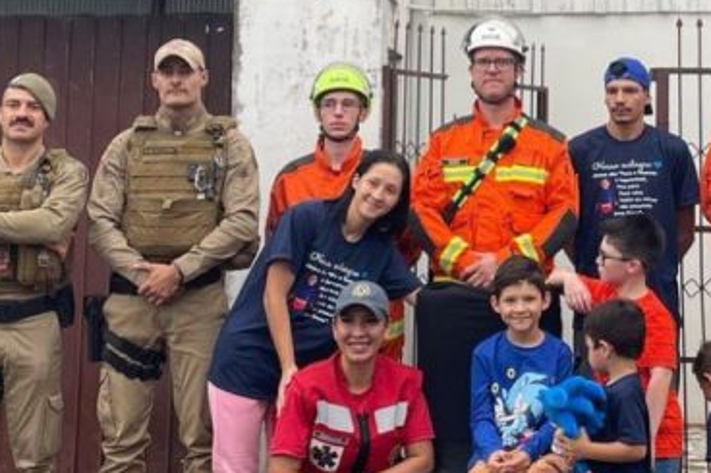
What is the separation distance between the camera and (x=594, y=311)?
12.2 ft

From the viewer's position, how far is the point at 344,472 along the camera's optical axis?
394 centimetres

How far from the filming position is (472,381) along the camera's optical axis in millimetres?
3883

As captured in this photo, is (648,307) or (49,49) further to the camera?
(49,49)

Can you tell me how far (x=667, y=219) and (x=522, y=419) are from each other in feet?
3.90

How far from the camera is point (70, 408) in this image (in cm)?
572

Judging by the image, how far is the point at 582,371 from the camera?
12.8 feet

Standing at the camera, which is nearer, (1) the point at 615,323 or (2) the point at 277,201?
(1) the point at 615,323

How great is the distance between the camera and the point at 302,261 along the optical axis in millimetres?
4209

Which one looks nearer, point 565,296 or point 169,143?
point 565,296

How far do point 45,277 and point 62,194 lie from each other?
0.36 meters

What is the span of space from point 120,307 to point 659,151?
2367 mm

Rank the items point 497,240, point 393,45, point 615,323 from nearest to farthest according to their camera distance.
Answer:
point 615,323 → point 497,240 → point 393,45

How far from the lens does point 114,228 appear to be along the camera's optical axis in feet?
15.4

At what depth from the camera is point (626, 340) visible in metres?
3.61

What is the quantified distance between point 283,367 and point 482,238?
37.1 inches

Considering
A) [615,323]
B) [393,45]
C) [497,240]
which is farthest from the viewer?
[393,45]

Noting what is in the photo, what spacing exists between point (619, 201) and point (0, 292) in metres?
2.60

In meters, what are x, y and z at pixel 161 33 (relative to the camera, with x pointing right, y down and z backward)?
(-1.02, -1.07, -5.74)

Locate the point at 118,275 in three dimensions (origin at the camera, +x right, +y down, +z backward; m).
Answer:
(-1.00, 0.16, -4.73)

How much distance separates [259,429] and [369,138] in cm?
160

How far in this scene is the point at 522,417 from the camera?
12.2 ft

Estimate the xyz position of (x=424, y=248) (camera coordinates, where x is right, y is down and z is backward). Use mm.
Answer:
(287, 47, -4446)
